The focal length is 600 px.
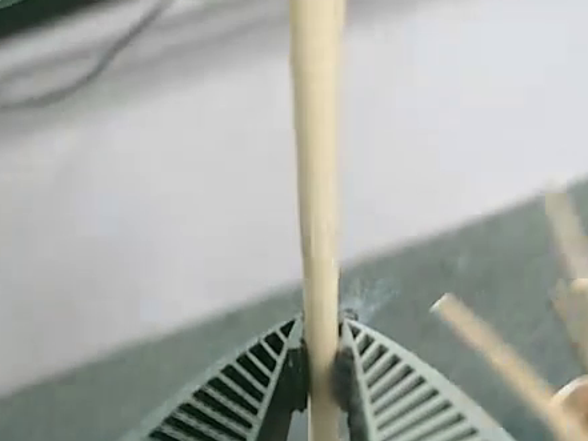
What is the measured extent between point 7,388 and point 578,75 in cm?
55.5

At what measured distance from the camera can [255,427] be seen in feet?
0.322

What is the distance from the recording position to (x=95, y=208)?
1.525 feet

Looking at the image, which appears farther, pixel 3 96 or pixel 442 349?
pixel 442 349

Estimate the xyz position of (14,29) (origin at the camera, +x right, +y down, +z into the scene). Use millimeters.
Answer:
(-158, -108, 355)

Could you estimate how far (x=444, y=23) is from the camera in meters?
0.425

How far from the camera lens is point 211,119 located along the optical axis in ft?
1.434

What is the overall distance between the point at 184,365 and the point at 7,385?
17.0cm

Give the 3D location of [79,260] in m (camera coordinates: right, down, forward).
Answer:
(-0.171, 0.032, 0.493)

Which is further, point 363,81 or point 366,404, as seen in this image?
point 363,81

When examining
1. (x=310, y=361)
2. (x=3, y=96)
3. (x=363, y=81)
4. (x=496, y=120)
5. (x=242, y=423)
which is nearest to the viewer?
(x=242, y=423)

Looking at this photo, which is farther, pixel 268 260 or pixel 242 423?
pixel 268 260

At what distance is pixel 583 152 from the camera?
530 mm

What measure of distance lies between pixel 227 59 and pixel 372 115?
0.119 meters

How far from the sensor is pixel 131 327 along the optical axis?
54.6 centimetres

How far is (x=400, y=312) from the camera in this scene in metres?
0.480

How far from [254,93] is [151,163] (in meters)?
0.092

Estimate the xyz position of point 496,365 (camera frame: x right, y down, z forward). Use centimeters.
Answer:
(14.2, 10.2, 41.2)

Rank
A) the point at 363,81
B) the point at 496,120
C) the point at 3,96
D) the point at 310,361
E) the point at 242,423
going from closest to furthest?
the point at 242,423, the point at 310,361, the point at 3,96, the point at 363,81, the point at 496,120

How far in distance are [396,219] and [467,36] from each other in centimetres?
16.8

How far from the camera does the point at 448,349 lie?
17.45 inches

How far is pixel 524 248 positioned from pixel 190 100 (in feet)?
0.956

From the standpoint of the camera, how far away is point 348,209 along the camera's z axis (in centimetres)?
51.5
